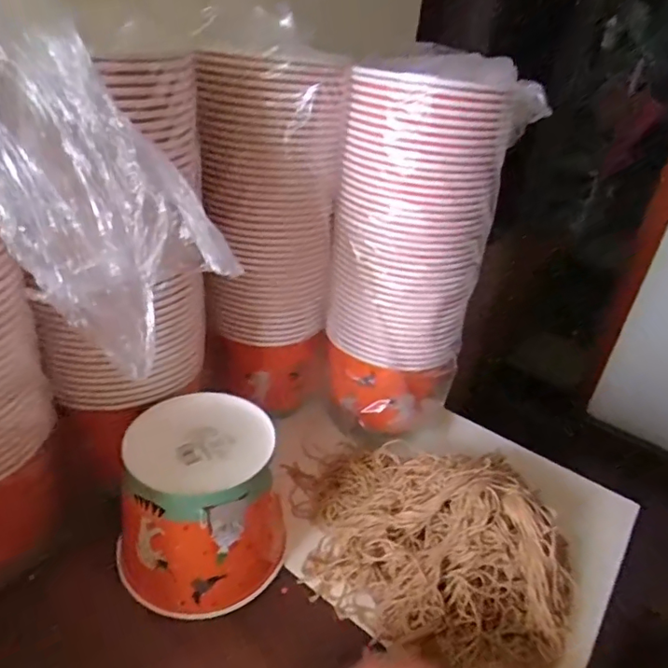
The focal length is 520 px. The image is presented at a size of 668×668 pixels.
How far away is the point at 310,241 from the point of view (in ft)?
1.848

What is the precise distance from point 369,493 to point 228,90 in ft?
1.398

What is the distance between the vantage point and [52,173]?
32.7 cm

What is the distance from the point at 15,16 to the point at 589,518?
2.406 ft

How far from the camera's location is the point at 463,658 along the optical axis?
43.5cm

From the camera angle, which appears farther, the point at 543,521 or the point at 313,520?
the point at 313,520

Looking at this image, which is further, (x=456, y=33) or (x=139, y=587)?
(x=456, y=33)

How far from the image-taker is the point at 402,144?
0.478m

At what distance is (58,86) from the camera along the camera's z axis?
1.025 feet

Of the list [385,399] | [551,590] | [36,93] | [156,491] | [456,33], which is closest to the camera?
[36,93]

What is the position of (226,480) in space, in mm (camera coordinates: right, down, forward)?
(-89, 120, 429)

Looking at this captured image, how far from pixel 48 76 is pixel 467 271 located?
1.351 ft

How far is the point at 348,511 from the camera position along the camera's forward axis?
559mm

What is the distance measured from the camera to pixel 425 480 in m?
0.544

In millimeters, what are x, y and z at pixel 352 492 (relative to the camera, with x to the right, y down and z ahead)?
(20, 173, 570)

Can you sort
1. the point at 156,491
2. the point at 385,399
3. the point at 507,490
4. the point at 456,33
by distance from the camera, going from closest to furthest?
the point at 156,491 → the point at 507,490 → the point at 385,399 → the point at 456,33

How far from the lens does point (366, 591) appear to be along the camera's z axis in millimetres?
490

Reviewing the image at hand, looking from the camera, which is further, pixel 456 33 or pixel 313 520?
pixel 456 33

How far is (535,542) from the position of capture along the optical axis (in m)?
0.478

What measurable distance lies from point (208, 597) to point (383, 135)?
0.445 meters

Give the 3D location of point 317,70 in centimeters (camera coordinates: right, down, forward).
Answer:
(-1.5, -23.8, 47.0)

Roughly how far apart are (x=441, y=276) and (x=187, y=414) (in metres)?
0.289

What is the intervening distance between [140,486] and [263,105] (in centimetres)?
35.2
